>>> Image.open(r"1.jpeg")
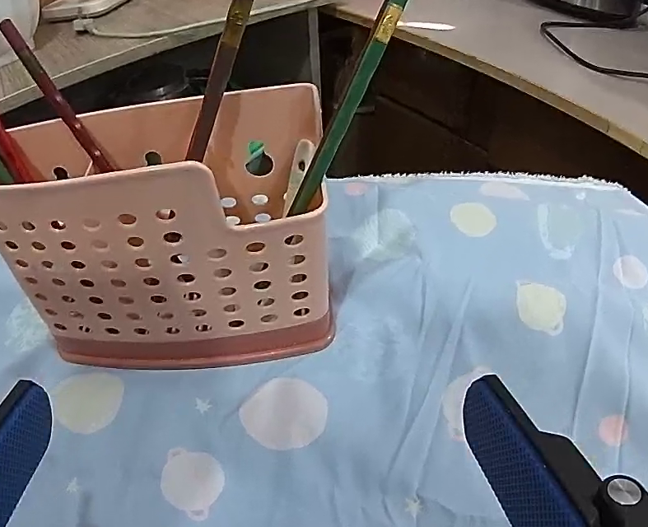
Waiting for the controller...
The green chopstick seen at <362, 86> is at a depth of 0.234 m.
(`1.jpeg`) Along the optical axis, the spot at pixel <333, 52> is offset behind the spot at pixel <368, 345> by 0.590 m.
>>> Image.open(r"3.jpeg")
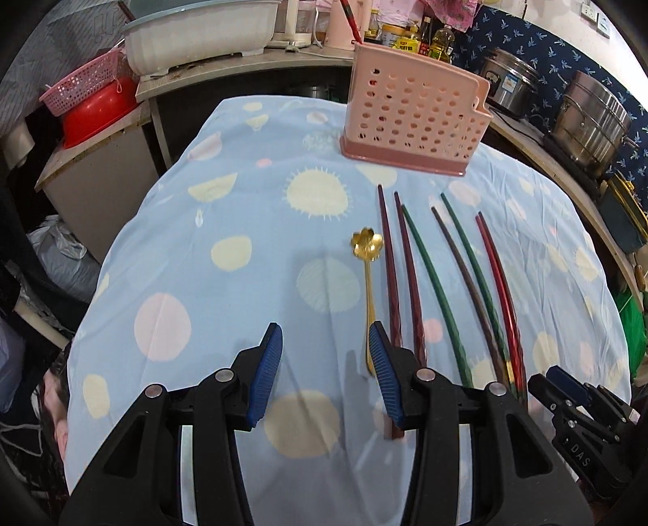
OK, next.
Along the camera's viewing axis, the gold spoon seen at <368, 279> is 0.195 m out.
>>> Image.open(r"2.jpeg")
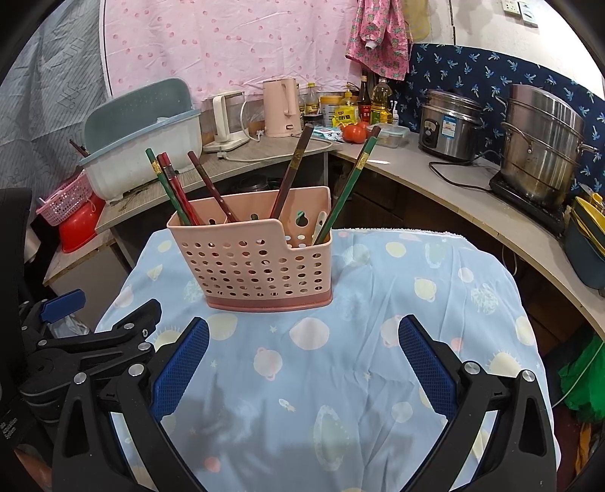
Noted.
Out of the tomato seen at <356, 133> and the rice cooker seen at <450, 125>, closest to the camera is the rice cooker.
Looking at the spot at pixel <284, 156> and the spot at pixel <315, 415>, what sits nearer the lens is the spot at pixel <315, 415>.
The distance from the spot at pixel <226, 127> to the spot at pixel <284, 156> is 0.286 m.
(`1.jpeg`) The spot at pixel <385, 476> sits 0.250 m from the camera.
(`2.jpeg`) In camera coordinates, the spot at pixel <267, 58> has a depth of 0.728 m.
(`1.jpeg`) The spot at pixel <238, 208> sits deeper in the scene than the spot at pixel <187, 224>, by 0.073 m.
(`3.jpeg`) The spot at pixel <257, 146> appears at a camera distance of 0.281 m.
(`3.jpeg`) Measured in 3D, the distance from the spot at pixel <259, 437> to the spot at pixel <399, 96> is 0.326 m.
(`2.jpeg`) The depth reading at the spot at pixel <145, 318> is 0.119 m.
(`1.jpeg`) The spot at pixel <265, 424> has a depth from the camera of 0.275 m.
